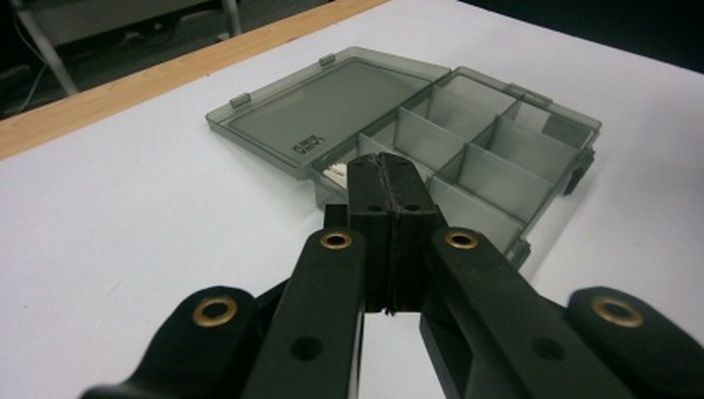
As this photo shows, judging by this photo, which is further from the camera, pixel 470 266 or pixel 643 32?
pixel 643 32

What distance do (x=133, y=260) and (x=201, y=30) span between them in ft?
6.766

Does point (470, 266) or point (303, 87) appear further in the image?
point (303, 87)

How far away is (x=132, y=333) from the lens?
20.1 centimetres

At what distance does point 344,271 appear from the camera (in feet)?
0.224

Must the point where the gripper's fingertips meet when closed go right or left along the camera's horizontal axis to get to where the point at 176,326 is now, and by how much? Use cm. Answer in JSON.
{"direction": "left", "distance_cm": 3.8}

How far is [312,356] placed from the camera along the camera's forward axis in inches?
2.09

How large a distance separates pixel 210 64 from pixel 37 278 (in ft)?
1.029

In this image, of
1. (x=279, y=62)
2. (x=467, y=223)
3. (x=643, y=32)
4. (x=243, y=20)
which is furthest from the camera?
(x=243, y=20)

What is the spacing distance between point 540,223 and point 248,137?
0.242 metres

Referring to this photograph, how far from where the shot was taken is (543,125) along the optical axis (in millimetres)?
309

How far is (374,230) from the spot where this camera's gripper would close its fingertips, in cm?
2.8

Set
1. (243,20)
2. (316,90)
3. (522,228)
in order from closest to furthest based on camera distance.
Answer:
(522,228) < (316,90) < (243,20)

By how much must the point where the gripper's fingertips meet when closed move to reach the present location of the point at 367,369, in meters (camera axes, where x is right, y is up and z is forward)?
(-0.001, -0.089, 0.081)

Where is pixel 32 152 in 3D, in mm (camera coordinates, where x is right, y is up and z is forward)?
(-268, 40, 300)

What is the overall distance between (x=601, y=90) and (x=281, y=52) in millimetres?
373

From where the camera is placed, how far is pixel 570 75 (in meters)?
0.425

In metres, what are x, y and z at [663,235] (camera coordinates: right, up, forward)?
(0.229, -0.026, 0.263)

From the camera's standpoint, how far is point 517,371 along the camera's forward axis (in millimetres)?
47

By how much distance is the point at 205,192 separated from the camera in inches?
10.88

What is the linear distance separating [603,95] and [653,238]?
0.207 meters

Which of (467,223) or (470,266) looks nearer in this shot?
(470,266)

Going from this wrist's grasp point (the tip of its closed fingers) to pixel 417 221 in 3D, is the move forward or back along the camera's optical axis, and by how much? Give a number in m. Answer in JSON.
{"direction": "back", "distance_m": 0.028}

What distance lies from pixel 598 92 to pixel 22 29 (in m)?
1.687

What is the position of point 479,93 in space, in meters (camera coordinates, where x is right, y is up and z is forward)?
(0.115, 0.096, 0.326)

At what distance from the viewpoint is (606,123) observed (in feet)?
1.177

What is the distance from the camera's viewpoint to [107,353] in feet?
0.635
